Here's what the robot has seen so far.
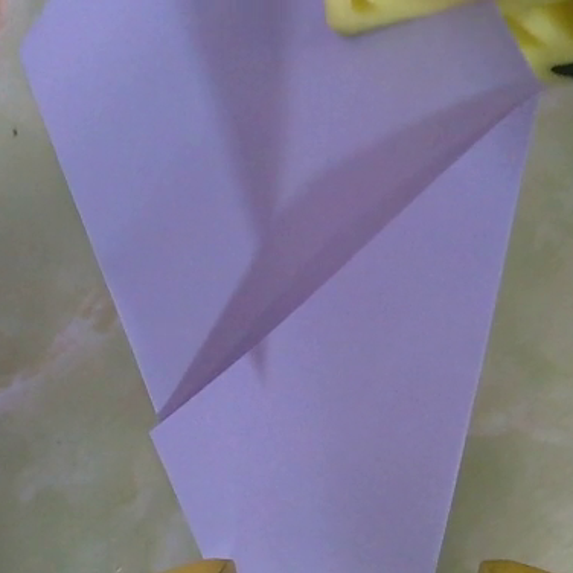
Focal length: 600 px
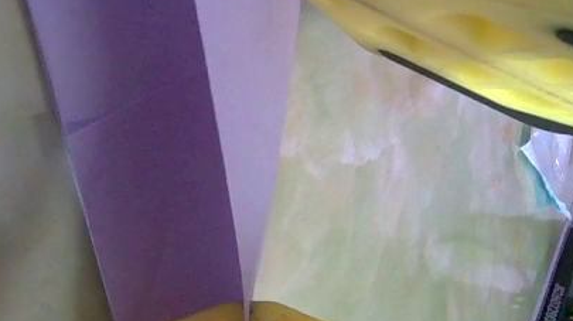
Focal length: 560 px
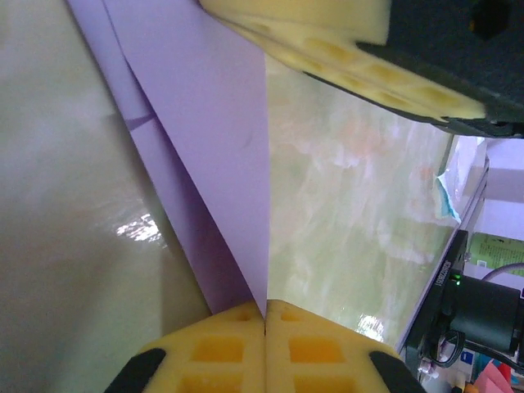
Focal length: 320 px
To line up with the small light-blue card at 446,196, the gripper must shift right.
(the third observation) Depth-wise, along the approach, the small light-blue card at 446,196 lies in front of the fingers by 19.6 cm.
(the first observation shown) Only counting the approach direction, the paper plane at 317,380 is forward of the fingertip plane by 4.2 cm.
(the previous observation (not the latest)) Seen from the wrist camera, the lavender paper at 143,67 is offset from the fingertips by 1.4 cm to the left.
